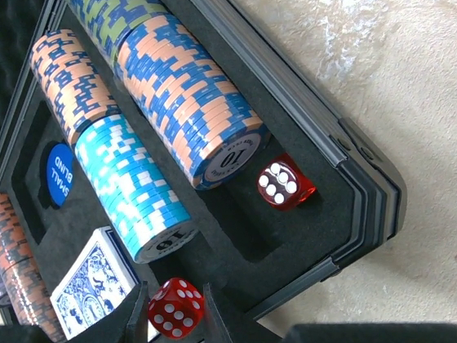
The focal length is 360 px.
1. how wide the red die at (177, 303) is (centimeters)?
2.3 cm
